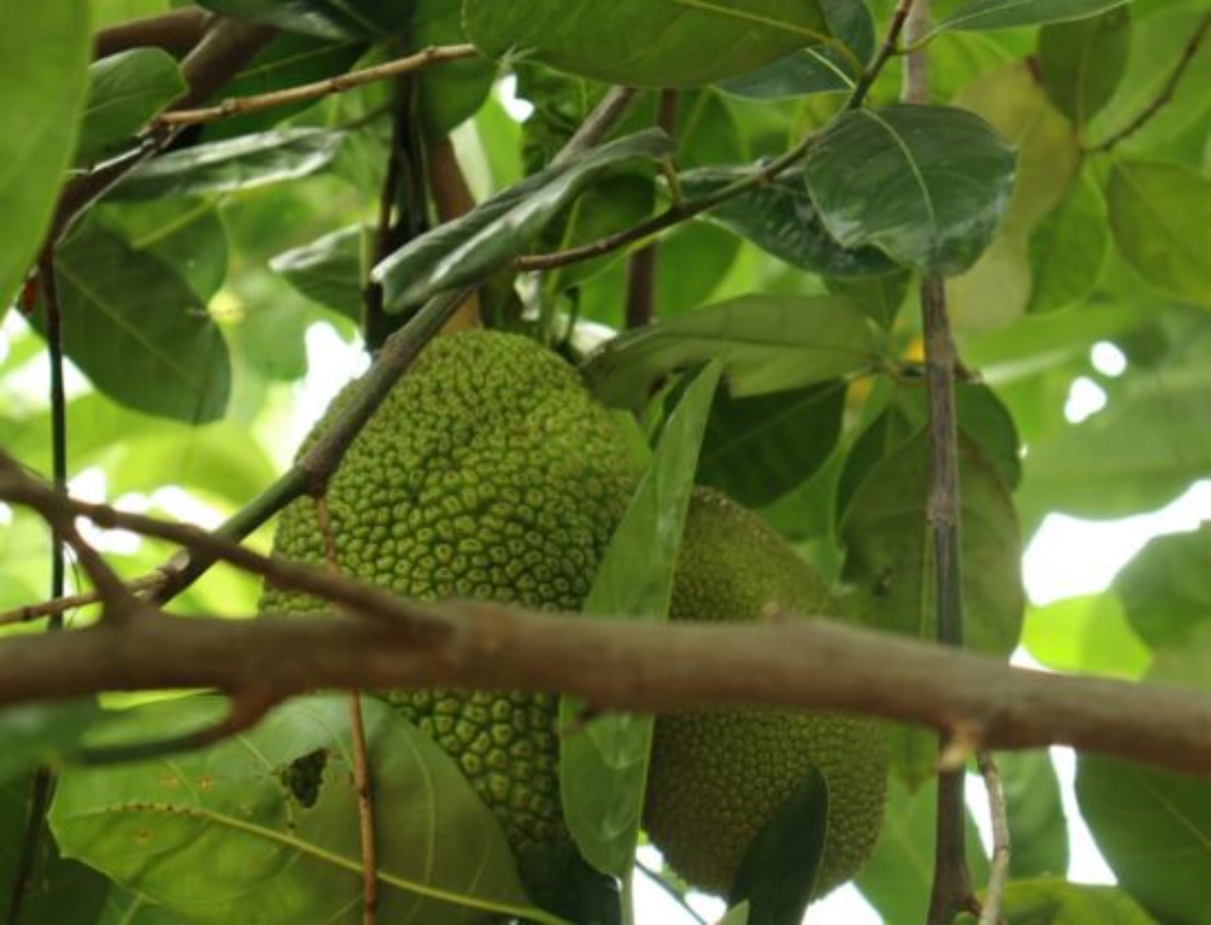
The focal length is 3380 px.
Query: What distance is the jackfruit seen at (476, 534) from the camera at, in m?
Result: about 1.92 m
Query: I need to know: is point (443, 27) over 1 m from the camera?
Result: yep
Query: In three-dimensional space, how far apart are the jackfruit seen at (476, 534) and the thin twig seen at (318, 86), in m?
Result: about 0.29 m
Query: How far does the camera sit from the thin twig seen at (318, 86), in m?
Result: about 2.01 m
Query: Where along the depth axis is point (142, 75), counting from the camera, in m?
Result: about 1.89 m
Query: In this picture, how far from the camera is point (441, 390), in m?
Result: about 2.01 m
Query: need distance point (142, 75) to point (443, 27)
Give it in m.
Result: about 0.34 m
